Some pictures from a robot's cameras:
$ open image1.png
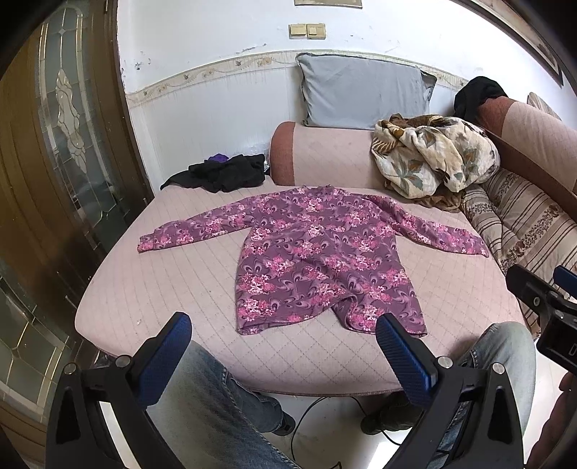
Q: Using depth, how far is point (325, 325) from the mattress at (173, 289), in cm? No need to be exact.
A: 36 centimetres.
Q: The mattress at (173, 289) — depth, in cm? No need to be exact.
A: 49 centimetres.
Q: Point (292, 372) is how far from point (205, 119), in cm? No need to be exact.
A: 125 centimetres.
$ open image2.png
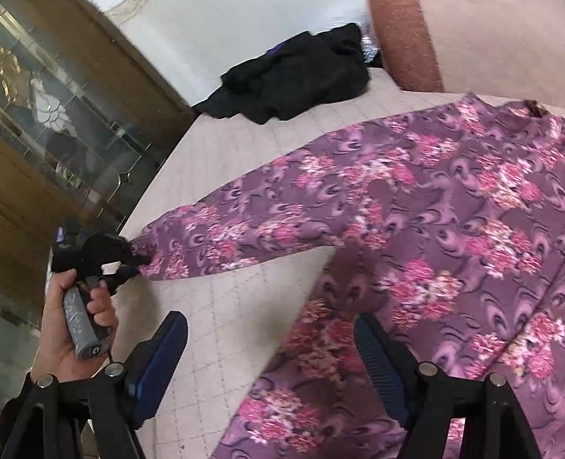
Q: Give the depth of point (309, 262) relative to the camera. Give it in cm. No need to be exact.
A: 25 centimetres.
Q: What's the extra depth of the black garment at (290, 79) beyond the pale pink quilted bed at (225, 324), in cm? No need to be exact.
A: 13 centimetres.
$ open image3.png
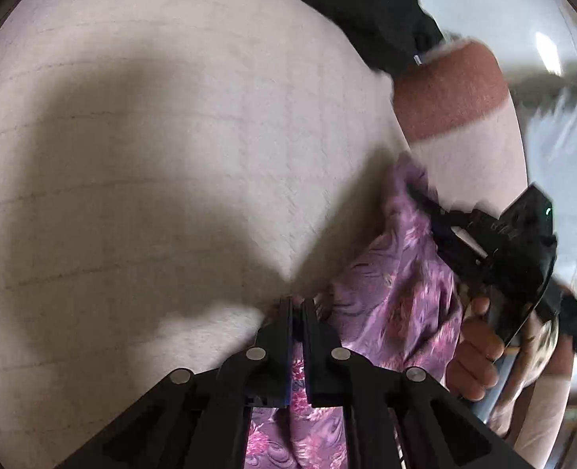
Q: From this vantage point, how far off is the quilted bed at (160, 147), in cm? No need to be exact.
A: 9 centimetres.
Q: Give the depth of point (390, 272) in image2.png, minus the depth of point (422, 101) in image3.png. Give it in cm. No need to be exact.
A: -9 centimetres.
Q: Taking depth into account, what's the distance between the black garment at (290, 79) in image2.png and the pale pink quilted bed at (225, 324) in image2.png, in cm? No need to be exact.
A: 37 centimetres.
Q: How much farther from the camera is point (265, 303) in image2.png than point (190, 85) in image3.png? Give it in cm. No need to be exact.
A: 15 centimetres.
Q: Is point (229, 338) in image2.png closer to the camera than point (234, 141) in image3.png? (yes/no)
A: No.
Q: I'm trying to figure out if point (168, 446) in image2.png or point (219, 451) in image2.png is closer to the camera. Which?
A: Point (219, 451) in image2.png.
